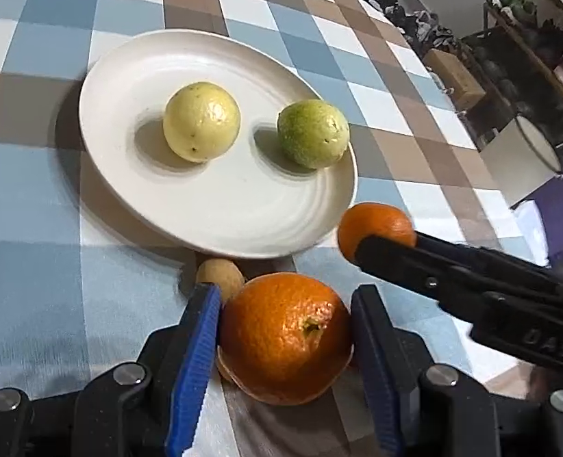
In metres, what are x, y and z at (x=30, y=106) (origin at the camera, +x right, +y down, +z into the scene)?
(-0.165, -0.076, 0.233)

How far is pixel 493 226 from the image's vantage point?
1.381 feet

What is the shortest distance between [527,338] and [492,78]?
1743 mm

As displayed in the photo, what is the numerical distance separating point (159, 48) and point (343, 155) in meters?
0.16

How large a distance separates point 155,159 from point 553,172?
1295mm

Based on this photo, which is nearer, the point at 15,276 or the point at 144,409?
the point at 144,409

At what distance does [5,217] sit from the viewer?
193 millimetres

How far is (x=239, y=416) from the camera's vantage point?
20.2 cm

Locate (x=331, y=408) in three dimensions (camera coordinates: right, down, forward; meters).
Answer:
(0.029, 0.105, 0.228)

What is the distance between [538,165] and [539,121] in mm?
394

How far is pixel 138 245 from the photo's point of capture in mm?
225

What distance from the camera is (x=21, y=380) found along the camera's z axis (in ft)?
0.52

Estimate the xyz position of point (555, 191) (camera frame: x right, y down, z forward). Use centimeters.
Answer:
(95.8, -10.7, 124.6)

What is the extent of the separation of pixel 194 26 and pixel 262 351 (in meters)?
0.34

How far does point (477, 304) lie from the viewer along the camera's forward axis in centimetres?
15.0

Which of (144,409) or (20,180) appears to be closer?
(144,409)

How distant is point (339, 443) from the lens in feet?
0.71

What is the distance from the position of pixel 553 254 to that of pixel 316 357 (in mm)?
1579

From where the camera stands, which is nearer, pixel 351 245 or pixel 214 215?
pixel 351 245

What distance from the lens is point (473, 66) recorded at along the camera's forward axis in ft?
5.30

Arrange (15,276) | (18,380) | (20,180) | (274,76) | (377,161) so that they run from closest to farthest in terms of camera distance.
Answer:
(18,380)
(15,276)
(20,180)
(274,76)
(377,161)

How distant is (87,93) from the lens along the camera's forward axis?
0.748 ft

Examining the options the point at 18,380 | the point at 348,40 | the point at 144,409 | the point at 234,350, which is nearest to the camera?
the point at 144,409
